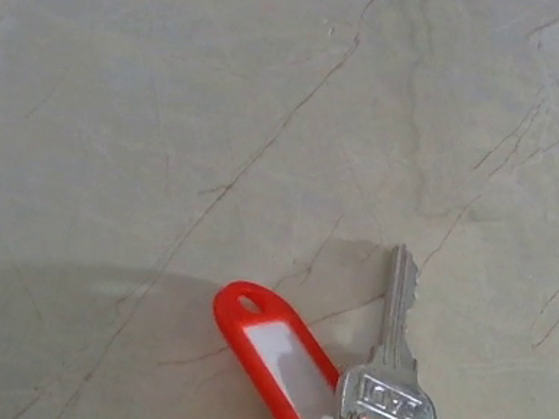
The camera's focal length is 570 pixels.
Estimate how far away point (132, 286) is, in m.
0.127
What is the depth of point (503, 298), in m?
0.136
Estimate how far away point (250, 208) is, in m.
0.138
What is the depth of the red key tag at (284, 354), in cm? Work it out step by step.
Real span ~ 1.6 cm
Opposite edges: (250, 376), (313, 337)
Span in the image = sqrt((313 - 250)**2 + (376 - 337)**2) = 74 px
Depth = focal length * real span / span in the image = 570 * 1.6 / 74 = 12.3 cm
